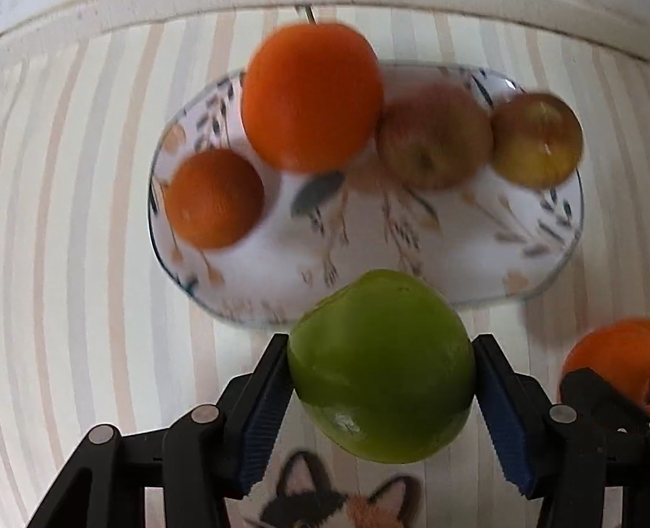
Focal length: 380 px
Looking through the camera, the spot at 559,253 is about 0.21m away.
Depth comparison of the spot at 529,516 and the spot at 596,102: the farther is the spot at 596,102.
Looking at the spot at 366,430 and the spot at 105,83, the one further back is the spot at 105,83.
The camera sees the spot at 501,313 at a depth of 0.23m.
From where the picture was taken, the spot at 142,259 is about 0.23m away.
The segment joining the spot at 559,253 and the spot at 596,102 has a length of 0.17m.
